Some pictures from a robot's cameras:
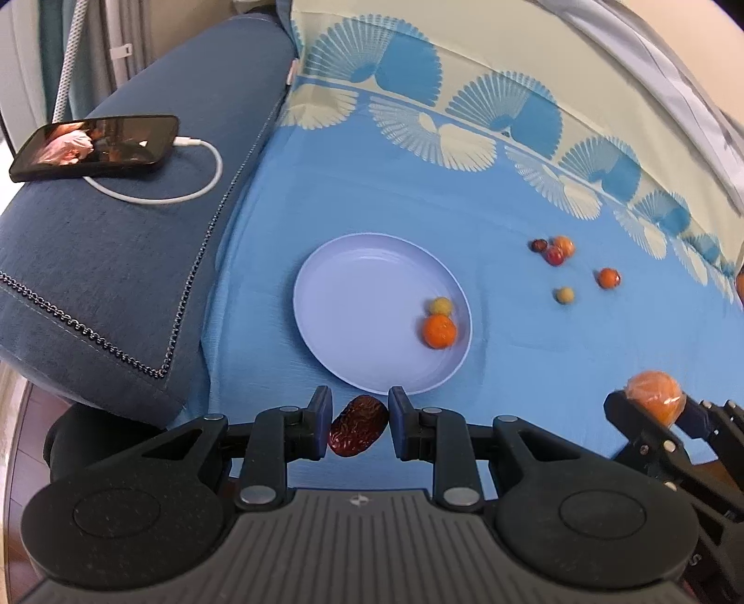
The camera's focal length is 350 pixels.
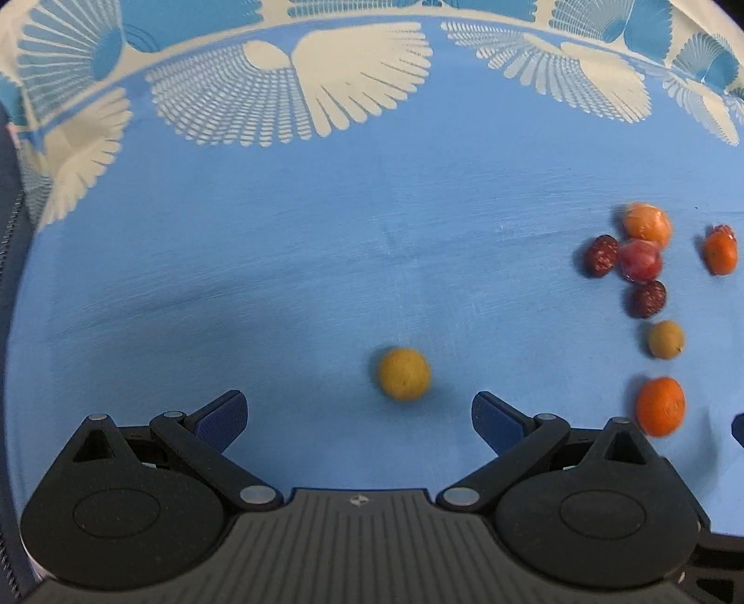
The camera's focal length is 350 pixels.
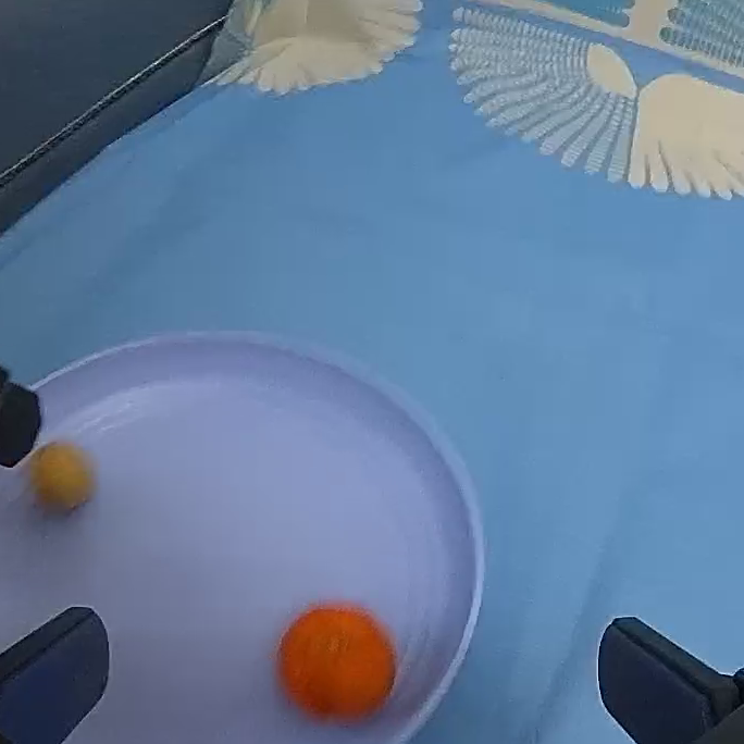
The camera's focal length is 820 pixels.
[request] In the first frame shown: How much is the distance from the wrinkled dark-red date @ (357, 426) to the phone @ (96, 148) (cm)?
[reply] 29.1cm.
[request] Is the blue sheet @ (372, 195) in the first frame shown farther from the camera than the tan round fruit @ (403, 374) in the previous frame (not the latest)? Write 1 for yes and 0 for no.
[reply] 1
